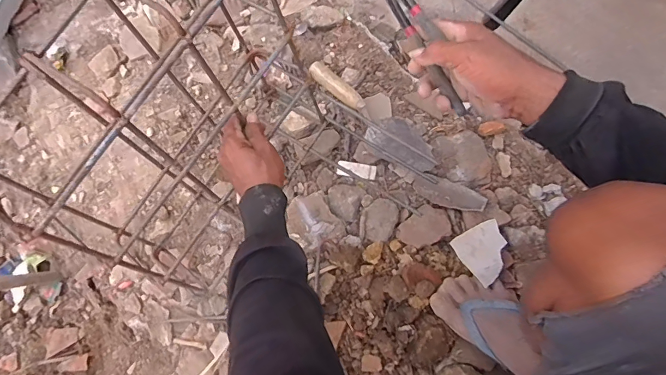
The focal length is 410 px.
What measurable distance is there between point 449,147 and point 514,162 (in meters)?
0.132

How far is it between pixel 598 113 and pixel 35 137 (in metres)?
1.024

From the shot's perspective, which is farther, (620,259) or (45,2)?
(45,2)

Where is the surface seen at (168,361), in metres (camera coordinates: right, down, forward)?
(-0.321, 0.341, 0.798)

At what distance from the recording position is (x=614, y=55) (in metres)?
0.910

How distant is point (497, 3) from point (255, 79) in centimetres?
71.0

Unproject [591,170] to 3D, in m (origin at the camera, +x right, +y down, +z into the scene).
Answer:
(0.242, -0.016, 0.381)

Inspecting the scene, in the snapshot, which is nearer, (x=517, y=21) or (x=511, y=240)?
(x=511, y=240)

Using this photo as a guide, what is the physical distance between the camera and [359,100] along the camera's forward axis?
30.23 inches

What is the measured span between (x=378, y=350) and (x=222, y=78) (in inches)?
23.29

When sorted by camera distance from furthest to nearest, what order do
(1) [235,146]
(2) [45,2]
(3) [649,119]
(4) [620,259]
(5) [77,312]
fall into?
1. (5) [77,312]
2. (2) [45,2]
3. (1) [235,146]
4. (3) [649,119]
5. (4) [620,259]

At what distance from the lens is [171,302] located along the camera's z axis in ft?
2.625

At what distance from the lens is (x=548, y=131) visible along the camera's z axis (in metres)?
0.386

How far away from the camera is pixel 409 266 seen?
27.77 inches

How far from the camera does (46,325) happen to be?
104.4 cm

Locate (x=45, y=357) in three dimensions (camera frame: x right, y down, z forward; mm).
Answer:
(-734, 434, 1037)

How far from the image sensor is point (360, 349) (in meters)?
0.703

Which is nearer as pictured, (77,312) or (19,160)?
(19,160)

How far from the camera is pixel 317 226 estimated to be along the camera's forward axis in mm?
758

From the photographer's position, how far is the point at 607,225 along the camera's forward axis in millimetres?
279

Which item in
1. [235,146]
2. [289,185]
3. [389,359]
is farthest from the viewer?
[289,185]

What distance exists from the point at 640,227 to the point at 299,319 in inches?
11.37

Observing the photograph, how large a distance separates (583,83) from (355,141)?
0.453 meters
